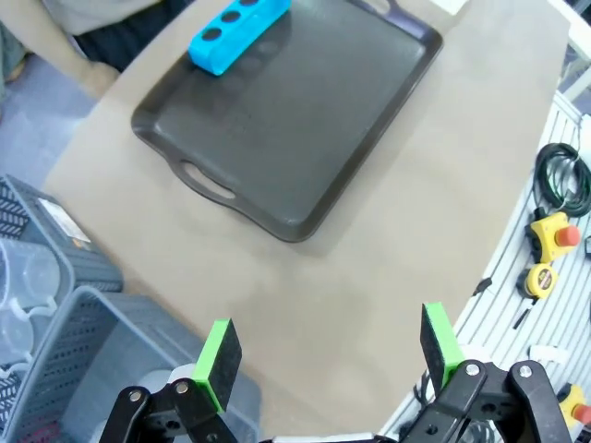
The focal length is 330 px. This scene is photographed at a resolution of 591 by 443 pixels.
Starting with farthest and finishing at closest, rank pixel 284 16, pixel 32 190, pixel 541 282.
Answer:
pixel 541 282, pixel 284 16, pixel 32 190

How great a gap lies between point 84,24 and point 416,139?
588 mm

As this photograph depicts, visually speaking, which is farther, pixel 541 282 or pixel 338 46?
pixel 541 282

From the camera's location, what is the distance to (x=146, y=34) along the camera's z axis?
52.6cm

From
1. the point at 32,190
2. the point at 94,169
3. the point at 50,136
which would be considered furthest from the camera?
the point at 50,136

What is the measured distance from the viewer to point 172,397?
9.1cm

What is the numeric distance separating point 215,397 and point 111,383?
377mm

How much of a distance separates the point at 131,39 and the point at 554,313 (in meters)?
0.99

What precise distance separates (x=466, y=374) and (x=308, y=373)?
0.33 meters

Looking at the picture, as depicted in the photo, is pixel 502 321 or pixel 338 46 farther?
pixel 502 321

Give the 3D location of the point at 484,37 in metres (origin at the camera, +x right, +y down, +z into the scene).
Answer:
(0.319, -0.326, 0.448)

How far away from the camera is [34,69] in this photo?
4.759ft

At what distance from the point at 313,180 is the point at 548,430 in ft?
1.22

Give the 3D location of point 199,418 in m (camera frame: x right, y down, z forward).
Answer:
(-0.028, 0.055, 0.083)

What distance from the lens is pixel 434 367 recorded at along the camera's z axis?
0.346 ft

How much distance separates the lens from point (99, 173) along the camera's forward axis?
16.23 inches

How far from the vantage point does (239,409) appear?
262 mm

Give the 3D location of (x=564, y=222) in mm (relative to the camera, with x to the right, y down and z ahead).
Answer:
(491, -7, 481)

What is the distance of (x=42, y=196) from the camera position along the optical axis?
14.36 inches

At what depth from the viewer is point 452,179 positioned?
0.41 meters

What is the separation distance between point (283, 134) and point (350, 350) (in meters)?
0.28

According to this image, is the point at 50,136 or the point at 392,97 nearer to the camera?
the point at 392,97

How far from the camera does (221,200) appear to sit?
0.37m
